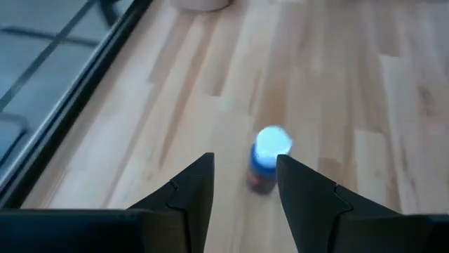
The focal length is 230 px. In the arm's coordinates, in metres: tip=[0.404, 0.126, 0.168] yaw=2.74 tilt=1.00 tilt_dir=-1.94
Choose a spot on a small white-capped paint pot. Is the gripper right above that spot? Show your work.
Small white-capped paint pot: pixel (273, 143)
Where the gripper would land: (243, 237)
Offset right in the picture ~ 0.023 m
Offset up in the picture ~ 0.042 m
Picture right, in the arm's axes = (cos(yaw), sin(yaw)) = (cos(2.74), sin(2.74)) = (-0.920, 0.391)
Picture up, in the arm's axes = (-sin(yaw), cos(yaw)) = (-0.391, -0.920)
Move = offset right * picture right + offset up * picture up = 0.023 * (-0.920, 0.391) + 0.042 * (-0.391, -0.920) = (-0.038, -0.030) m
Goal = tip + move = (0.404, 0.126) + (-0.038, -0.030) = (0.366, 0.096) m
Distance to move = sqrt((-0.038)**2 + (-0.030)**2) = 0.048 m
Lined up (within 0.02 m)? 0.048 >= 0.02, so no
